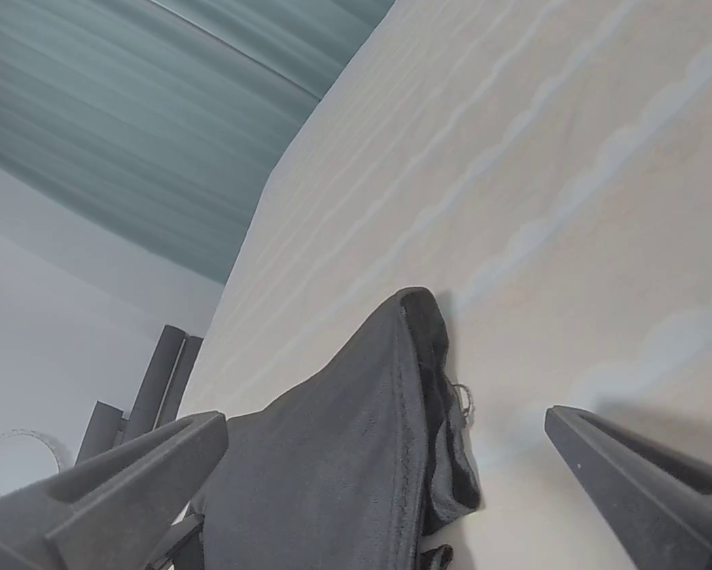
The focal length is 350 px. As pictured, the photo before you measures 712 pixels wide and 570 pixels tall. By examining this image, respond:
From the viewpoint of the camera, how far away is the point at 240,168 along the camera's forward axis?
1847 mm

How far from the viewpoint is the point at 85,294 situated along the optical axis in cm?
207.5

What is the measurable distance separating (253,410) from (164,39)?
173.2cm

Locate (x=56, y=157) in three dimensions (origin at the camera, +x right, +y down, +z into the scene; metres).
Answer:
(-1.965, -0.759, 1.791)

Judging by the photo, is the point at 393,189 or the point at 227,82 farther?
the point at 227,82

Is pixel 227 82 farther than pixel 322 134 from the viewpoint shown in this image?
Yes

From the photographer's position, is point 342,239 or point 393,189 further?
point 342,239

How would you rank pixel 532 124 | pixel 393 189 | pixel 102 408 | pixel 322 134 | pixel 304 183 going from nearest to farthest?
pixel 532 124
pixel 393 189
pixel 304 183
pixel 322 134
pixel 102 408

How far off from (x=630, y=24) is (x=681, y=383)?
18.1 cm

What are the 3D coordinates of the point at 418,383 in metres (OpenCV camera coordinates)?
(0.026, 0.042, 0.145)

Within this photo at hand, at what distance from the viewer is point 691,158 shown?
8.9 centimetres

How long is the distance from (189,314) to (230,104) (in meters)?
1.469

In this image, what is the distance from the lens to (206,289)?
2.528 metres

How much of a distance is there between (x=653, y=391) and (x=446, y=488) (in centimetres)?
7.7

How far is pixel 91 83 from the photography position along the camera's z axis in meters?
1.430

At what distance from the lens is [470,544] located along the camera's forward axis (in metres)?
0.113

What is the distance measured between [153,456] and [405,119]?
1.191ft

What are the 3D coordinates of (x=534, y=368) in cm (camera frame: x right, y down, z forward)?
(6.7, 3.3, 12.4)

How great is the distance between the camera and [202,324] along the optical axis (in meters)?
2.387

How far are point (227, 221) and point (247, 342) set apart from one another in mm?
1843

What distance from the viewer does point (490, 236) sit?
173mm

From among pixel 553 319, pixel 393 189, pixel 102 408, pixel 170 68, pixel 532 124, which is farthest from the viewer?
pixel 102 408

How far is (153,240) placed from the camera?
2308mm
